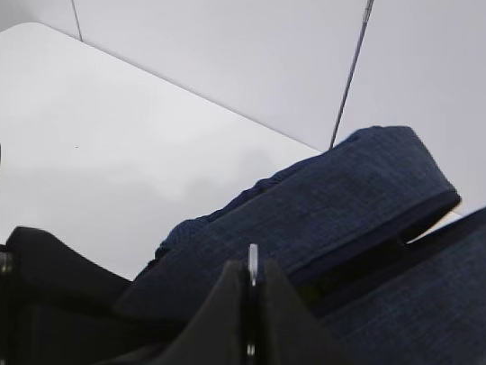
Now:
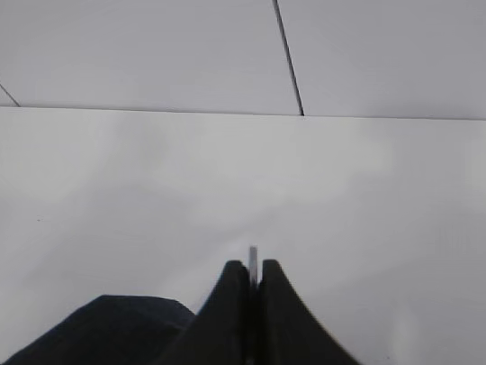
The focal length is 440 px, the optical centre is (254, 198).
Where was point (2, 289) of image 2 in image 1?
[28, 191]
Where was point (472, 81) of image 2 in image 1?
[475, 184]
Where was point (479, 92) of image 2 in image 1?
[477, 194]
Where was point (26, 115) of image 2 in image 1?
[89, 53]
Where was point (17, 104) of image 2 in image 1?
[82, 40]
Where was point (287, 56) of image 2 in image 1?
[344, 104]
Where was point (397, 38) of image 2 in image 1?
[435, 128]
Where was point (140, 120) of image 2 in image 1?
[193, 101]
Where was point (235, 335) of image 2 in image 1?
on the gripper
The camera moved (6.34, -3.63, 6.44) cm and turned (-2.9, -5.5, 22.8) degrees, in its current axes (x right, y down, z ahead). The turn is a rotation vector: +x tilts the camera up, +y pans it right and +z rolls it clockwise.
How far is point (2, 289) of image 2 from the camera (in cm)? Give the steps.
In image 1: (28, 191)
Lens distortion: small
Without the rotation = (28, 191) rotated by (2.9, 5.5, -22.8) degrees = (88, 246)
Disparity in x = 88 - 2 = 86 px
Pixels from centre = 88 - 254 = -166 px
Depth = (focal length * move right - pixels from centre * move ahead) / disparity = (440 * 6.34 - (-166) * 6.44) / 86 = (2789.6 - (-1069.04)) / 86 = 3858.64 / 86 = 44.9 cm
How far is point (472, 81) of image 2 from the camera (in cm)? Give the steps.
In image 1: (475, 184)
Lens distortion: small
Without the rotation = (475, 184) rotated by (2.9, 5.5, -22.8) degrees = (503, 62)
Disparity in x = 503 - 472 = 31 px
Pixels from centre = 503 - 254 = 249 px
Depth = (focal length * move right - pixels from centre * move ahead) / disparity = (440 * 6.34 - 249 * 6.44) / 31 = (2789.6 - 1603.56) / 31 = 1186.04 / 31 = 38.3 cm
